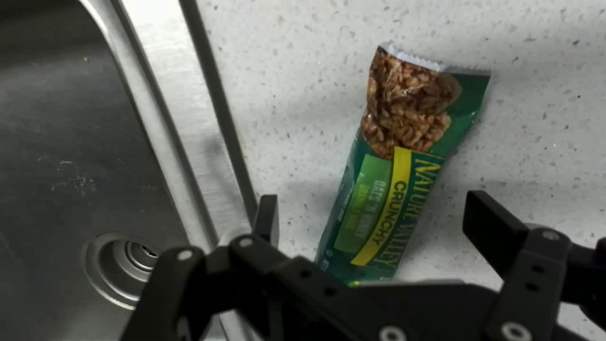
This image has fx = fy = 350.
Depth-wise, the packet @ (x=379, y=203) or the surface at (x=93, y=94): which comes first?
The packet @ (x=379, y=203) is nearer the lens.
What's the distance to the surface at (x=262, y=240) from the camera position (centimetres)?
11 cm or so.
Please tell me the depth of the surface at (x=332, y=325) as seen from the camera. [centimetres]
It's roughly 7 cm from the lens.
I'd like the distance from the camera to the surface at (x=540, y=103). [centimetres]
16 cm from the camera.
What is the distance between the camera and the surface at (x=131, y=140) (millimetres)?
Somewhere near 333 mm.
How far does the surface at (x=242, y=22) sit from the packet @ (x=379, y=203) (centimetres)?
That's roughly 10 cm.
